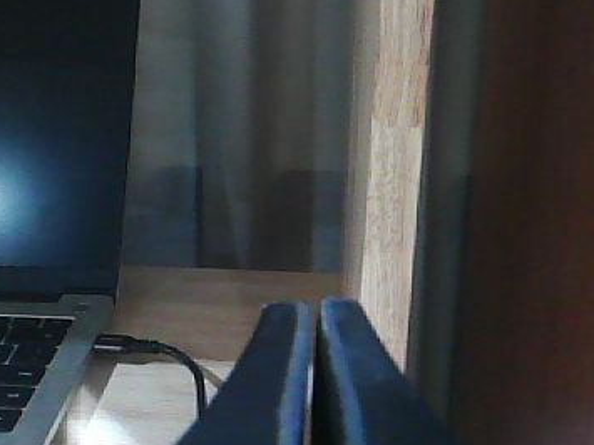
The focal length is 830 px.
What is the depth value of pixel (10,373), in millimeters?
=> Depth: 456 millimeters.
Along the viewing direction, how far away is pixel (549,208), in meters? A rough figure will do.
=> It's roughly 0.57 meters from the lens.
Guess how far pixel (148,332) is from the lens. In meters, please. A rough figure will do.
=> The depth is 0.53 meters.
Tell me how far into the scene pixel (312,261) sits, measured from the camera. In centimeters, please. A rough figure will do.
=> That's 74 centimeters.
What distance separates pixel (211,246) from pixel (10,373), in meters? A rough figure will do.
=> Straight line: 0.29 meters.
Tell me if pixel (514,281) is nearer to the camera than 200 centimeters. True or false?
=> true
